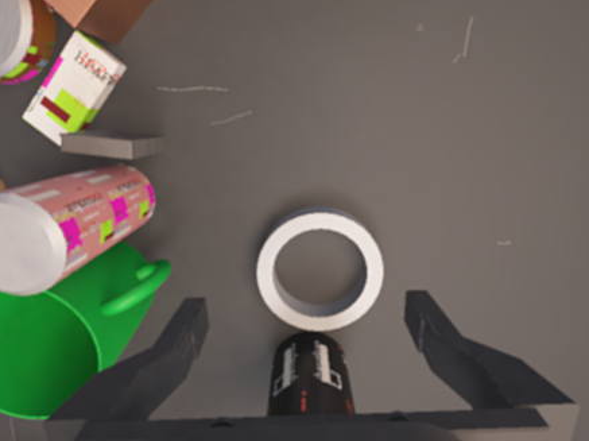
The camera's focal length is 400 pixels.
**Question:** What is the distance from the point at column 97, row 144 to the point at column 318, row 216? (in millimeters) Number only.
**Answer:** 155

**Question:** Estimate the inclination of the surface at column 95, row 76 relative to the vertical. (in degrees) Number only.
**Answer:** 90

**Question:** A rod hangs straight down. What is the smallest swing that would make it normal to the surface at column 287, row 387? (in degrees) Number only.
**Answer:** 90

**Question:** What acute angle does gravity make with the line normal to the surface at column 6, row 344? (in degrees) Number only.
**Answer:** 88

